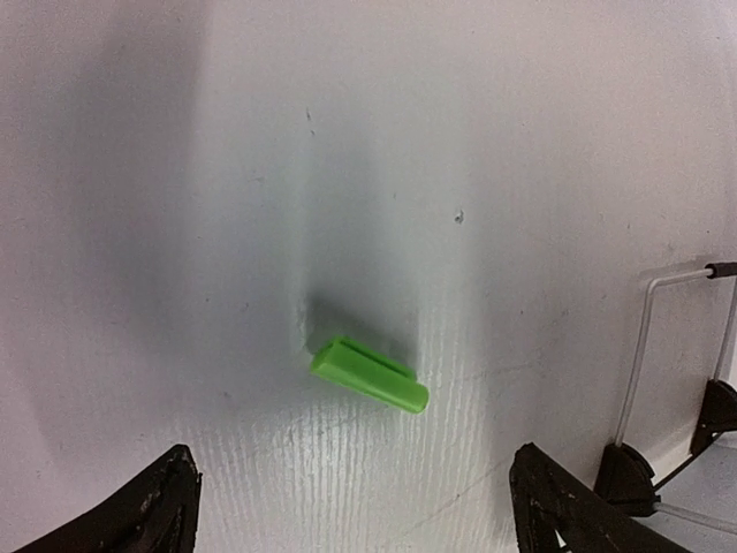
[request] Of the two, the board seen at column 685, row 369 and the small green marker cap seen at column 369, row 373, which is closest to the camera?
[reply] The small green marker cap.
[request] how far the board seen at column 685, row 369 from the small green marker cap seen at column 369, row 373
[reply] Approx. 0.252 m.
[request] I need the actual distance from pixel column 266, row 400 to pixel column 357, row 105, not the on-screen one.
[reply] Approx. 0.103 m.
